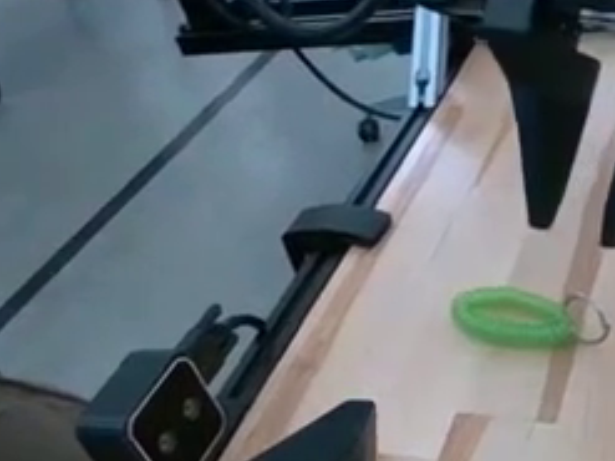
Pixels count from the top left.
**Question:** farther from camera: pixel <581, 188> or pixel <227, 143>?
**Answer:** Pixel <227, 143>

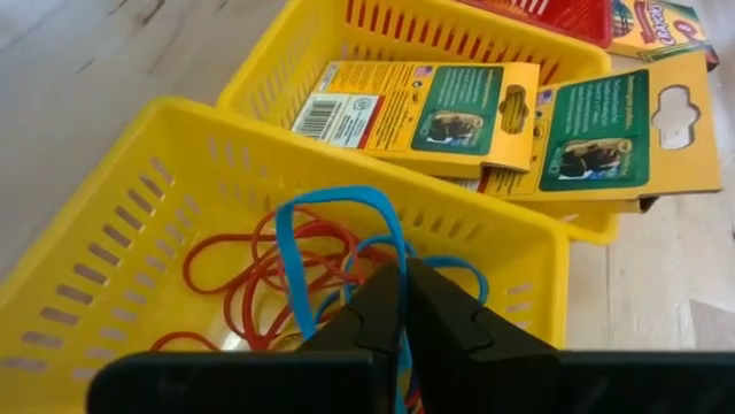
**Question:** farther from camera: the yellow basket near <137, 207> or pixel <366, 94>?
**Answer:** Pixel <366, 94>

